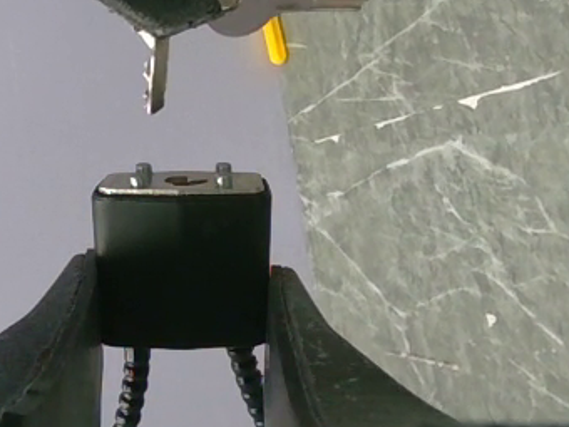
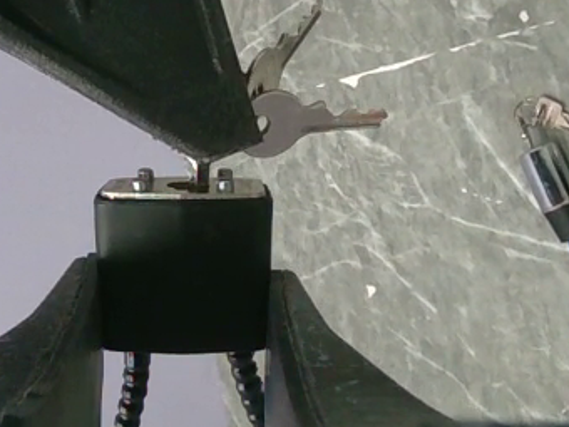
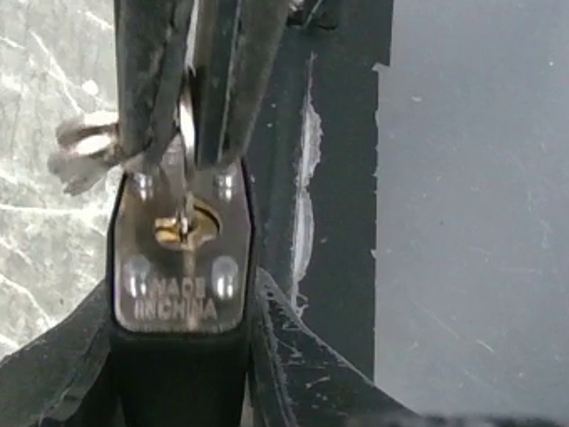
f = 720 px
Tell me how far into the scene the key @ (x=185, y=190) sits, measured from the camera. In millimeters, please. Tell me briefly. Depth: 90 millimeters.
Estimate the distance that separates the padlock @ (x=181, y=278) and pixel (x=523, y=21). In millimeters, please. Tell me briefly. Looks like 575 millimeters.
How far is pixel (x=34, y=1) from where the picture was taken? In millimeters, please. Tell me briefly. Roughly 468 millimeters from the viewpoint.
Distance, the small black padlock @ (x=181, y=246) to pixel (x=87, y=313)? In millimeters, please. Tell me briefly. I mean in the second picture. Best guess: 26 millimeters.
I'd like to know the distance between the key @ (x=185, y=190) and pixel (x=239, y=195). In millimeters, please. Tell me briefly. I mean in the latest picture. Roughly 8 millimeters.
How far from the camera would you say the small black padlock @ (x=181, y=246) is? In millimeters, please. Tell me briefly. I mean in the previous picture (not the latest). 133 millimeters or so.
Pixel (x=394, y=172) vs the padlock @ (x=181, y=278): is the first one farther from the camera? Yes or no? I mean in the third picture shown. Yes.
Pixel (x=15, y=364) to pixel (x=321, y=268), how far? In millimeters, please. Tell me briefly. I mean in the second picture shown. About 592 millimeters.
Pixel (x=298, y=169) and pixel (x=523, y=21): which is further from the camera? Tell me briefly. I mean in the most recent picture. Pixel (x=523, y=21), it's more distant.
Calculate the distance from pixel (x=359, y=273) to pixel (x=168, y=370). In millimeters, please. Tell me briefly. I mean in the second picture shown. It's about 293 millimeters.
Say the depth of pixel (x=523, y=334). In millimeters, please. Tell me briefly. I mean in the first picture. The camera is 580 millimeters from pixel (x=523, y=334).
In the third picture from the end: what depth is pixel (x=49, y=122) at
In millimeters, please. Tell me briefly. Its depth is about 712 millimeters.
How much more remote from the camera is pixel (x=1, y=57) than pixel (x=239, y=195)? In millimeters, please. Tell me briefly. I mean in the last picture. 352 millimeters.
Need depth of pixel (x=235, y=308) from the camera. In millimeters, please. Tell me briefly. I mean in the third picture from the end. Maybe 136 millimeters.
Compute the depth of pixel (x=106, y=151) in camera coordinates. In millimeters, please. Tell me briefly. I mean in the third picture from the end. The camera is 739 millimeters from pixel (x=106, y=151).
